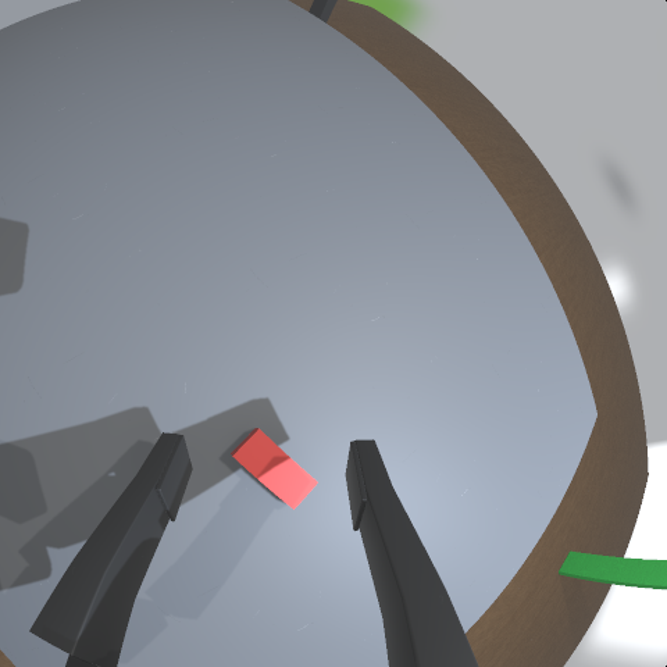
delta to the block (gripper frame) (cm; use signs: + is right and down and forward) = 0.2, 2.4, 1.5
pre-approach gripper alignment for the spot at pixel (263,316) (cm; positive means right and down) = -0.7, -4.0
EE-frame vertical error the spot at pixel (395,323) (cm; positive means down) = -2.6
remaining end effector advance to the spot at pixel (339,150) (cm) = 20.1
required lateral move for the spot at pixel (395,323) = right
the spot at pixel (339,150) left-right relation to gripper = right
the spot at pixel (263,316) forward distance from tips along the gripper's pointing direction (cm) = 7.8
